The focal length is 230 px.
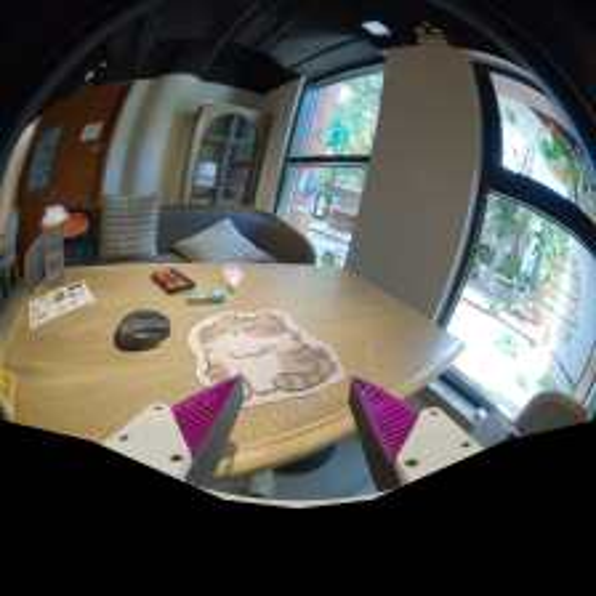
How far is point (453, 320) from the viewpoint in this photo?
108.7 centimetres

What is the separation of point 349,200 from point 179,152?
1971 mm

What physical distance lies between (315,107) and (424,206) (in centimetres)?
166.0

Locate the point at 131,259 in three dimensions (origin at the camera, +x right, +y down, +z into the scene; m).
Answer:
(-1.037, -0.234, 1.160)

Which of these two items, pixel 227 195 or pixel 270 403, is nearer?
pixel 270 403

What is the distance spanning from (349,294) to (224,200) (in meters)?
2.277

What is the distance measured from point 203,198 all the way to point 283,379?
7.960ft

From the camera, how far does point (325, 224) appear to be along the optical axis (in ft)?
6.313

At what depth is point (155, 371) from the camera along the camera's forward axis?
0.286m

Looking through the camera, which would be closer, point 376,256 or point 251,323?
point 251,323

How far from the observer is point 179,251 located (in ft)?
4.425

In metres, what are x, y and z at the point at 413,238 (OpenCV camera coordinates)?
(0.607, -0.310, 1.094)

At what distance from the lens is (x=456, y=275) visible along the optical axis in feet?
3.242

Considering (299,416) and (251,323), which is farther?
(251,323)

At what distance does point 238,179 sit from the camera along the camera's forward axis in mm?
2473

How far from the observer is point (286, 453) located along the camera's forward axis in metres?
0.233

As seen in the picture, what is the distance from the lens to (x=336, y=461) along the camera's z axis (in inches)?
36.35

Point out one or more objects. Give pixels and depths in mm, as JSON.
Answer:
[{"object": "small reddish-brown box", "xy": [174, 280], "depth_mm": 534}, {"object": "grey sofa", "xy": [270, 230], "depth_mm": 1667}, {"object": "mouse mat", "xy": [259, 344], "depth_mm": 412}, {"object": "round wooden table", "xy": [107, 376], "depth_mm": 236}, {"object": "dark grey mouse", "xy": [142, 328], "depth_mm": 319}]
